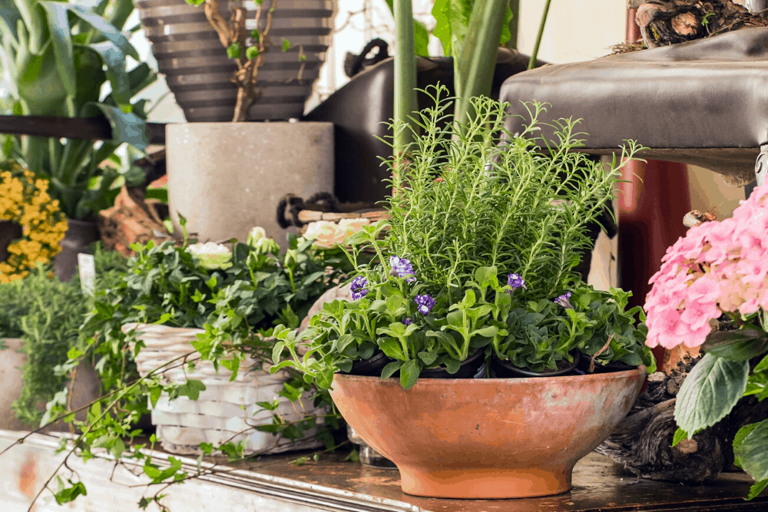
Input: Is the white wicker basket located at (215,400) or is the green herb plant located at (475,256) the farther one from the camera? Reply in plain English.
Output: The white wicker basket is more distant.
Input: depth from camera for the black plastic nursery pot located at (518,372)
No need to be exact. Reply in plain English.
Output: 4 ft.
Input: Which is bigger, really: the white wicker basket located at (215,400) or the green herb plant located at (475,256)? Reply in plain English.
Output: Probably the green herb plant.
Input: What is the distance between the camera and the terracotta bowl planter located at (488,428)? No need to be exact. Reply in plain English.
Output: It's roughly 4 ft from the lens.
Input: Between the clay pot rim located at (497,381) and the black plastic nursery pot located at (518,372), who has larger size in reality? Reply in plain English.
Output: It'd be the clay pot rim.
